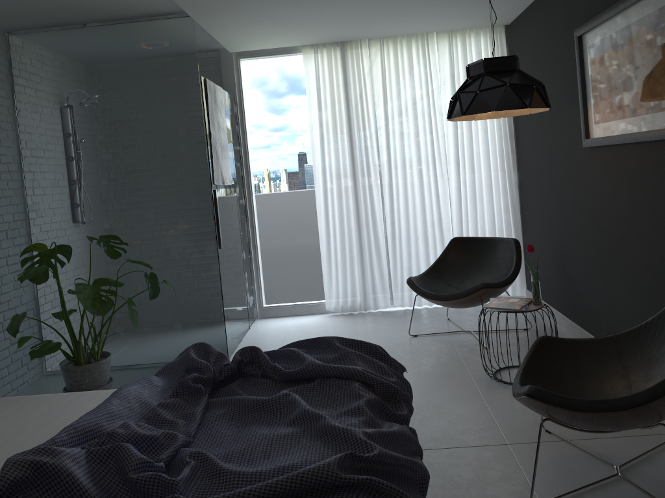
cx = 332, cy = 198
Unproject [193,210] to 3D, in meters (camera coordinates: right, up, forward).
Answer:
(-1.02, -0.09, 4.20)

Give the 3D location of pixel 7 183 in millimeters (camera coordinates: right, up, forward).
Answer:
(-2301, 104, 4060)

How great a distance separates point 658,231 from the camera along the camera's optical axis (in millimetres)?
2810

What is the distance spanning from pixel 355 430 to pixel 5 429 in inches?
58.3

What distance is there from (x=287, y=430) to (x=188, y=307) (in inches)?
104

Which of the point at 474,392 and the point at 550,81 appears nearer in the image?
the point at 474,392

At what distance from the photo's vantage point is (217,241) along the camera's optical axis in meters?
4.20

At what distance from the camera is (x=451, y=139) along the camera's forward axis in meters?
5.25

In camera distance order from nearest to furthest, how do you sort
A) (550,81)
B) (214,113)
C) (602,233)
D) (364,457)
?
(364,457) < (602,233) < (550,81) < (214,113)

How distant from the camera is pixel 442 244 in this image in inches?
205

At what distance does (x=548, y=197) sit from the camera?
4409 mm

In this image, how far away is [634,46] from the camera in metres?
2.87

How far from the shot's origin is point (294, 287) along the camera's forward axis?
17.9 ft

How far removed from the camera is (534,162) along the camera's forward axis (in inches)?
184

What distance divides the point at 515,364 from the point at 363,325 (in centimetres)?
152

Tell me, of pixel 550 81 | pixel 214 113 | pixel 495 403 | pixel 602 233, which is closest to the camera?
pixel 495 403

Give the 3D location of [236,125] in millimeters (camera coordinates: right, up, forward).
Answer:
(-882, 668, 5283)

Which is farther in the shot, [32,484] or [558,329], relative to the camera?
[558,329]

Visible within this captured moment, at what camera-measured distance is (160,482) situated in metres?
1.50

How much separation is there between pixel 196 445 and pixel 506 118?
4.20 meters

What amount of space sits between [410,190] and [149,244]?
235 centimetres

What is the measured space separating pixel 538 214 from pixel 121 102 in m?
3.37

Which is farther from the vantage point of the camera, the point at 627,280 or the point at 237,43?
the point at 237,43
